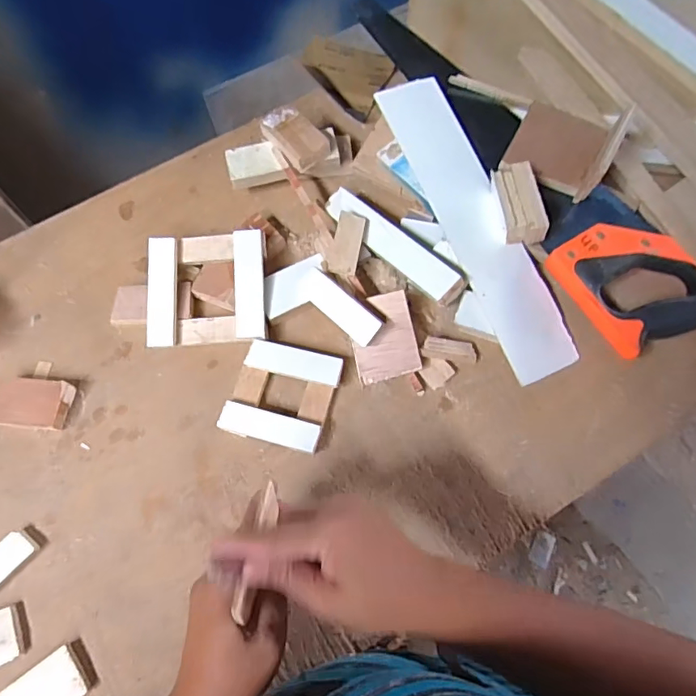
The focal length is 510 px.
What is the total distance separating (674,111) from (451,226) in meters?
0.27

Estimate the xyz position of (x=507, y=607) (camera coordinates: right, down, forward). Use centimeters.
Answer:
(10.1, 16.4, 32.4)

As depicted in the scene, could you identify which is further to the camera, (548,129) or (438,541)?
(548,129)

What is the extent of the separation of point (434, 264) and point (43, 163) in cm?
68.8

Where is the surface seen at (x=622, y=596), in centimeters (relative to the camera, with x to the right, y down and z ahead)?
(60.0, 54.4, 111.8)

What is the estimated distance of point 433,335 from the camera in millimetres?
506

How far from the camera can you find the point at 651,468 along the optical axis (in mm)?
1176

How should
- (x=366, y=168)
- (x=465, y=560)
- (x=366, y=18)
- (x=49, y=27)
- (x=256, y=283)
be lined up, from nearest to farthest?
(x=465, y=560) < (x=256, y=283) < (x=366, y=168) < (x=366, y=18) < (x=49, y=27)

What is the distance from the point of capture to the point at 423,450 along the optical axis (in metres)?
0.47

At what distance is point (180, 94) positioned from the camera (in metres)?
0.87

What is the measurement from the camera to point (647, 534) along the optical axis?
3.731ft

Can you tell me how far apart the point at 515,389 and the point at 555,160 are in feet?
0.76

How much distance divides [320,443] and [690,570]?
1.09 m

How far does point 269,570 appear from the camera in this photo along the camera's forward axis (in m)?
0.32

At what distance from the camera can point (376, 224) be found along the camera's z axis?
51.0 cm

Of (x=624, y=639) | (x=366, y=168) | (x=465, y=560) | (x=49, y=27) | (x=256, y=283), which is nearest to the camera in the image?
(x=624, y=639)

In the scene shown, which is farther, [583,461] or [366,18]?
[366,18]

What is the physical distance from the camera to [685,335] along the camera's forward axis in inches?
19.35

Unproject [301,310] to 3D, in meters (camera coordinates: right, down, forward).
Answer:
(-0.047, -0.038, 0.517)

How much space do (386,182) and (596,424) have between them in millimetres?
318

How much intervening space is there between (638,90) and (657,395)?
323 millimetres

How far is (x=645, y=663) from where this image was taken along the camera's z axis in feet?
1.00

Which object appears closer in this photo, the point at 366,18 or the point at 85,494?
the point at 85,494
